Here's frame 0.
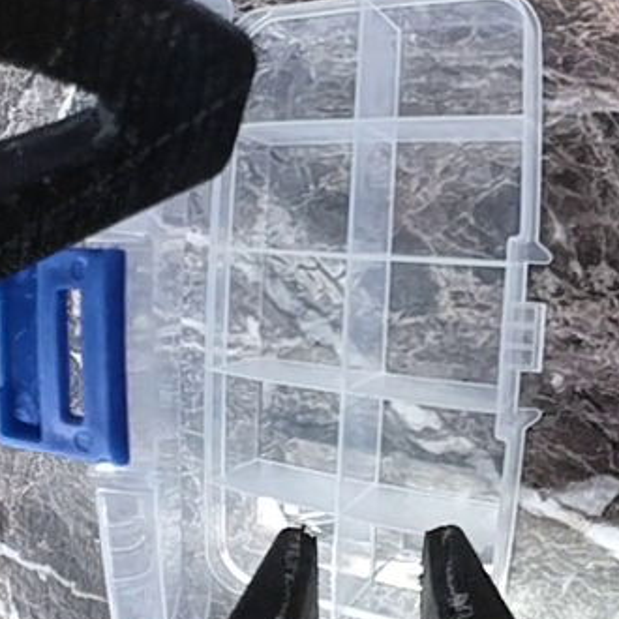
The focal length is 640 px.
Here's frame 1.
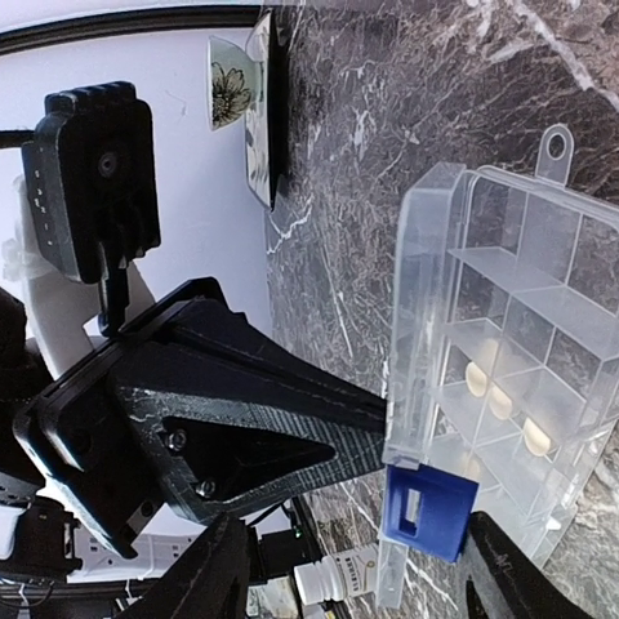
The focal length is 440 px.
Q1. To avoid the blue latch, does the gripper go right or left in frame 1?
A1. left

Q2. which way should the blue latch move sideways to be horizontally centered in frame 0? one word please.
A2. right

